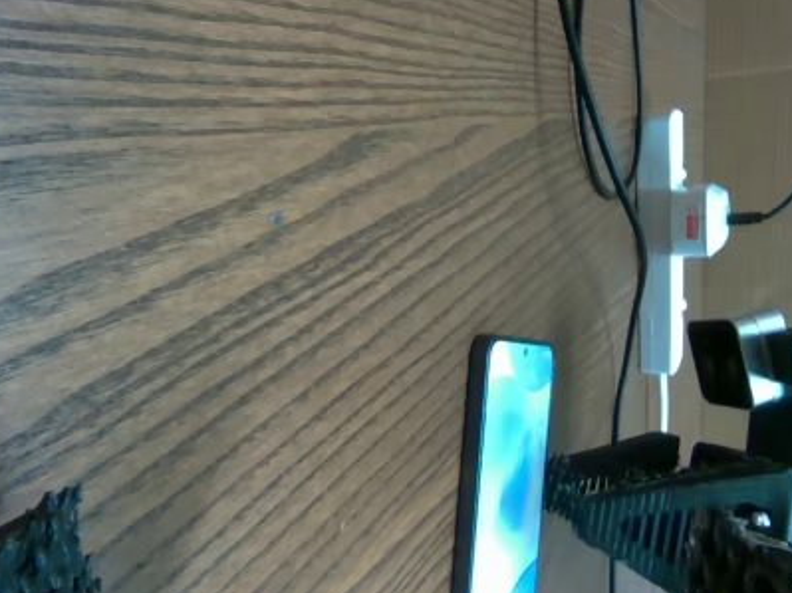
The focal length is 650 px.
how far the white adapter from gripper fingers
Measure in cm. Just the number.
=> 43.4
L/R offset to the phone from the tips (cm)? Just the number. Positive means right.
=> 4.9
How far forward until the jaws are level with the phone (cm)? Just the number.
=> 15.6
